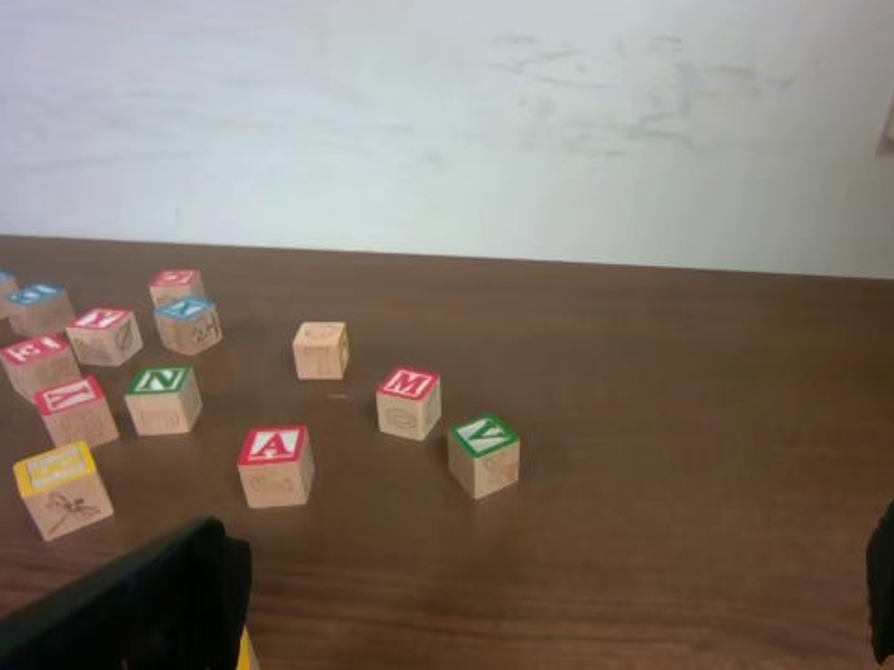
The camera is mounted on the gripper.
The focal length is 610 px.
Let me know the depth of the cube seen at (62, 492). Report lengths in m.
0.289 metres.
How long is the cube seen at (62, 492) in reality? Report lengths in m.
Approximately 0.041 metres.
